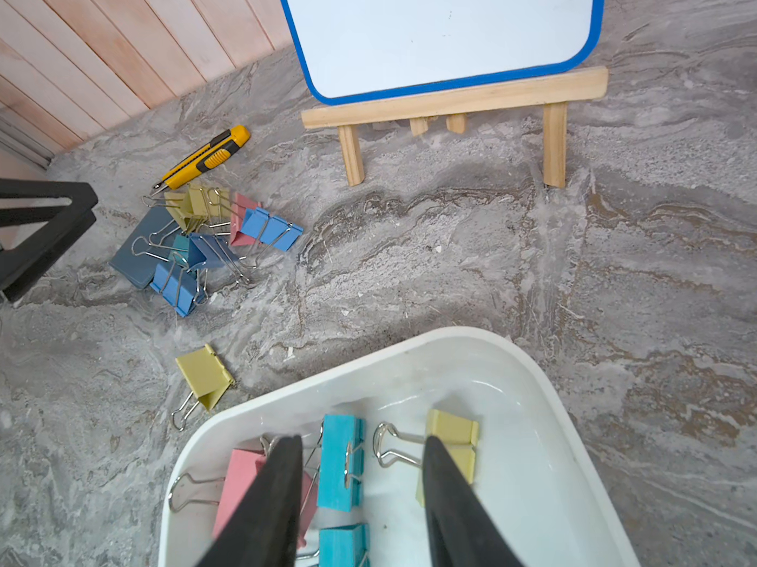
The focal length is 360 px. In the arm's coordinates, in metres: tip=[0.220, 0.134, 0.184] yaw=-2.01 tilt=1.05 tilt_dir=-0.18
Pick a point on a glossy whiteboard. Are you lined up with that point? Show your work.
Glossy whiteboard: at (423, 10)
Going straight down, the gripper lands at: (476, 468)
Gap right in the image: about 0.024 m (as if seen from straight overhead; perspective puts the point's pixel left of the landing spot)
Gap up in the image: about 0.253 m
Image right, in the arm's axes = (cos(yaw), sin(yaw)) = (cos(-2.01), sin(-2.01)) = (-0.425, -0.905)
Image up, in the arm's axes = (-sin(yaw), cos(yaw)) = (0.905, -0.425)
Move = gap right * image right + gap up * image up = 0.024 * (-0.425, -0.905) + 0.253 * (0.905, -0.425) = (0.219, -0.129) m
Target = tip + move = (0.220, 0.134) + (0.219, -0.129) = (0.439, 0.005) m
Distance to move = sqrt(0.219^2 + (-0.129)^2) = 0.254 m
Lined up (within 0.02 m)? 0.254 >= 0.02, so no
